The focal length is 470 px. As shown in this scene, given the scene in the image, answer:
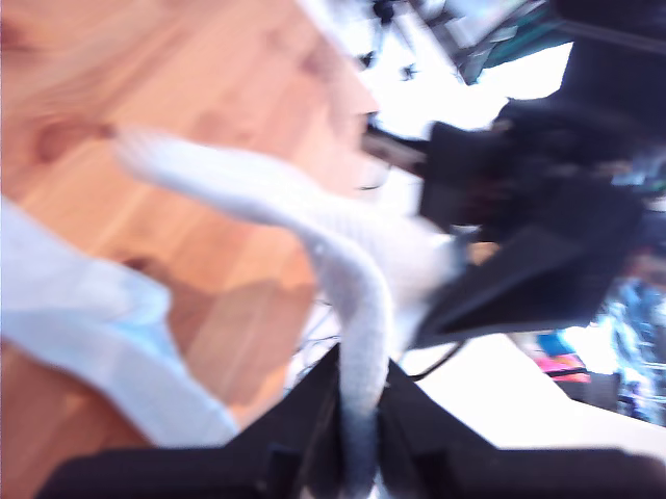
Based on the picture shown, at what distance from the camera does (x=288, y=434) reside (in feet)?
0.273

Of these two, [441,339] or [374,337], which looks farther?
[441,339]

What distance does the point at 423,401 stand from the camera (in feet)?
0.313

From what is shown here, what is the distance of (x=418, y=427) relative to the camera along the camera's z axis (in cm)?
8.5

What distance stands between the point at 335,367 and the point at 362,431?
20mm

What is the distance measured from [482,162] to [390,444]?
0.142 metres

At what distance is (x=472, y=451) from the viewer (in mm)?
58

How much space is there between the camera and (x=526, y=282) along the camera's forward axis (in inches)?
5.94

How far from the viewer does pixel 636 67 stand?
0.605 feet

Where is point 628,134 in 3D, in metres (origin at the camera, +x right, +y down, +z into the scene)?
(0.105, -0.044, 0.173)

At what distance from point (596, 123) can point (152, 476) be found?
18.4 cm

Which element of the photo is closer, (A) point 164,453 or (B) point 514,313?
(A) point 164,453

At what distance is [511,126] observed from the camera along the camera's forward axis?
0.185m

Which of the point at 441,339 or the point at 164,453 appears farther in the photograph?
the point at 441,339

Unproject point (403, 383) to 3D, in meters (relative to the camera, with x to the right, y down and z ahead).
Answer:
(0.014, 0.028, 0.104)

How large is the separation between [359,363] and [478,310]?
60 millimetres

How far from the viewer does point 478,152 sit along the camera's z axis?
20.0 centimetres
